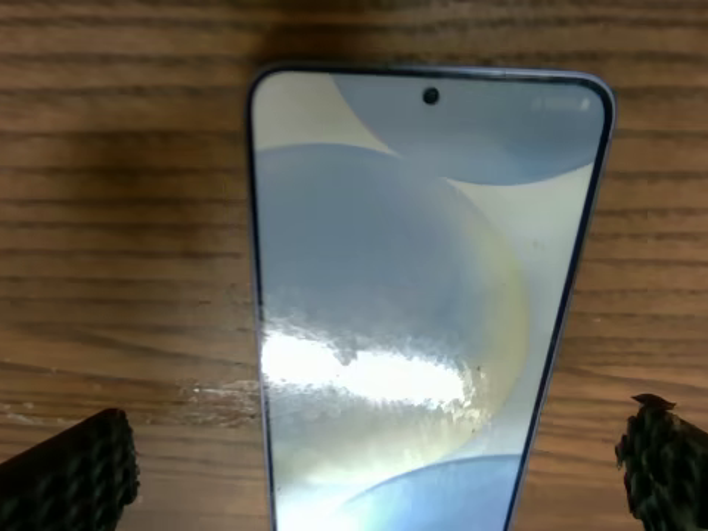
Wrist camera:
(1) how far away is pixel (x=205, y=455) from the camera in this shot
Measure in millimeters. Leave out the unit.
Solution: 151
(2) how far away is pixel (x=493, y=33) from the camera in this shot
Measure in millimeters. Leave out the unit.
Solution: 99
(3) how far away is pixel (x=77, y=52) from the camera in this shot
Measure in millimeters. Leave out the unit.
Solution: 98
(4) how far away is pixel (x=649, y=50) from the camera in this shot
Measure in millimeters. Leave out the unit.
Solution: 102
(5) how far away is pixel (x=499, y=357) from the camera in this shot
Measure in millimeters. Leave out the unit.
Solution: 135
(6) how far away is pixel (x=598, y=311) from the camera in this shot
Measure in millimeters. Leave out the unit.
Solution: 133
